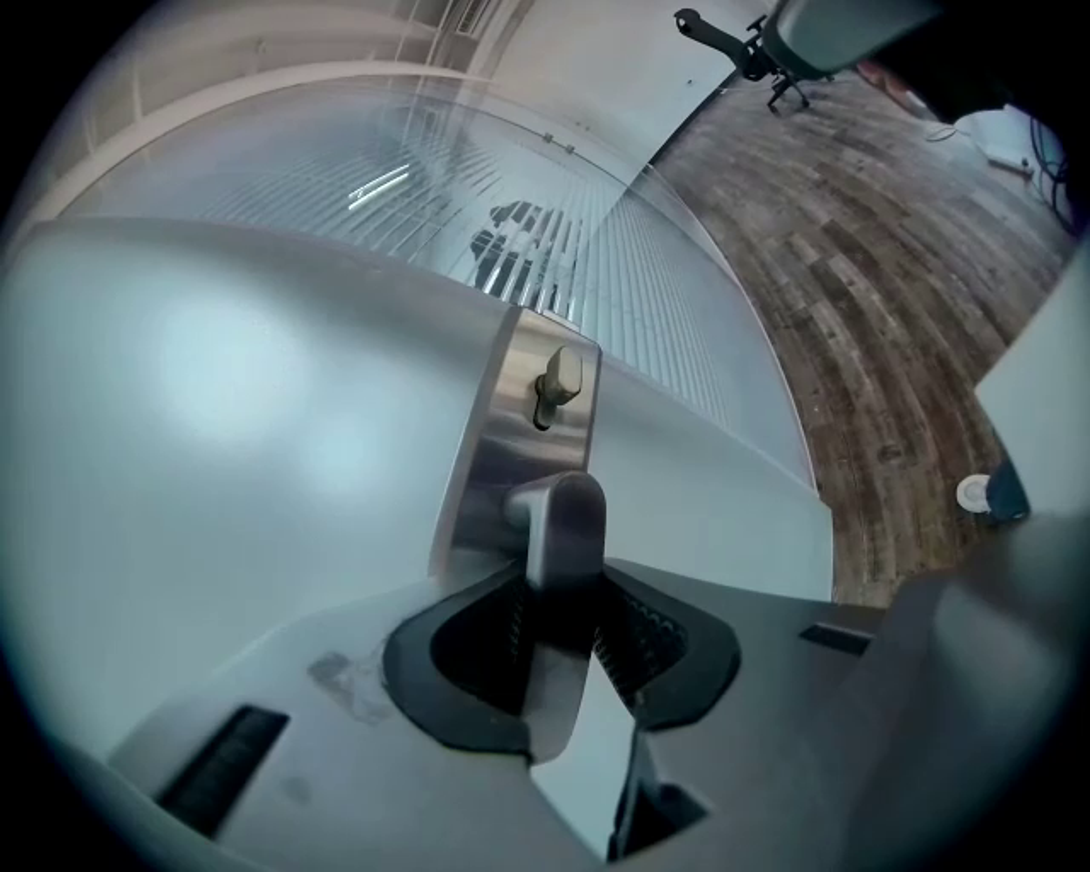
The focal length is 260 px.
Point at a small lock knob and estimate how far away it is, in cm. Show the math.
Position in the image: (557, 385)
Edges: (535, 421), (578, 354)
Span in pixels = sqrt((578 - 535)**2 + (421 - 354)**2) = 80 px
Actual span ~ 4.1 cm
Depth = focal length * actual span / span in pixels = 260 * 4.1 / 80 = 13.3 cm
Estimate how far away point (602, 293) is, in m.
0.357
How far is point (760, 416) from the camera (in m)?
0.523
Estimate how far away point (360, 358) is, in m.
0.172
